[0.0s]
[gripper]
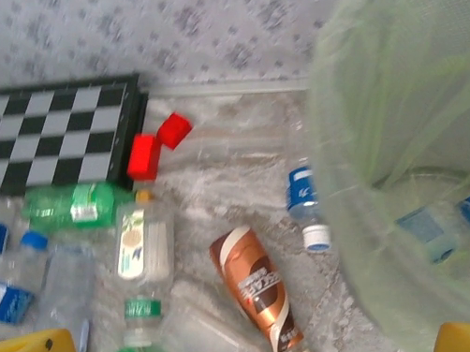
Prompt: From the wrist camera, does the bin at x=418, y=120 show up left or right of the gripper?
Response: Right

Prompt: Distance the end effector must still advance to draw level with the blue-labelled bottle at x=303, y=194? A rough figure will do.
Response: 30 centimeters

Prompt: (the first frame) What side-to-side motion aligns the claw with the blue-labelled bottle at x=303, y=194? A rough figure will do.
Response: Right by 6 centimeters

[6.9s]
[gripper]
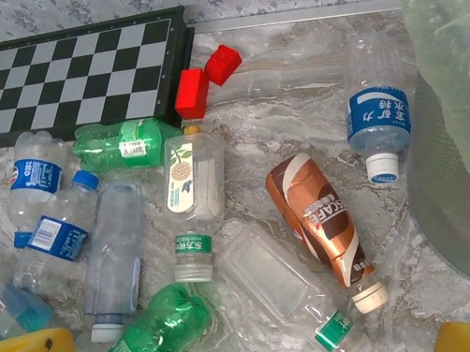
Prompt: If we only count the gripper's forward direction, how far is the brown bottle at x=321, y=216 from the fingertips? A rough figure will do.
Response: 24 centimeters

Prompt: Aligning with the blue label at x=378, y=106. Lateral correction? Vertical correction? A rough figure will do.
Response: Right by 12 centimeters, up by 1 centimeter

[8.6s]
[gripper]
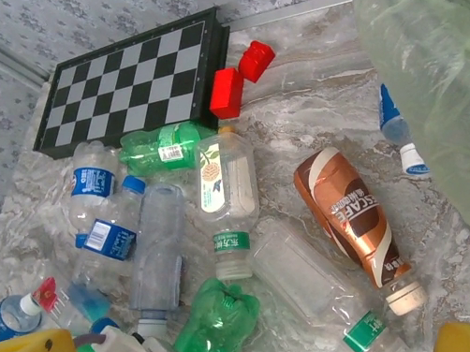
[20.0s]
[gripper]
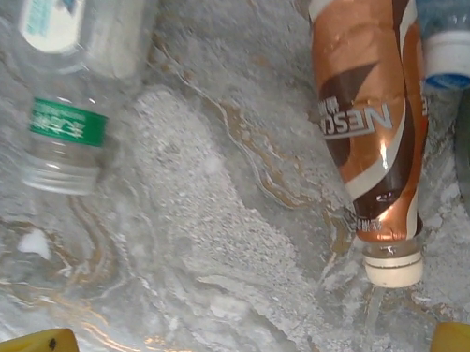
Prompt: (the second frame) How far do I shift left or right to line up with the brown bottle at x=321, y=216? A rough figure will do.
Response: Right by 6 centimeters

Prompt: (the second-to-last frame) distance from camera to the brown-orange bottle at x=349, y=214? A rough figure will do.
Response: 33 centimeters

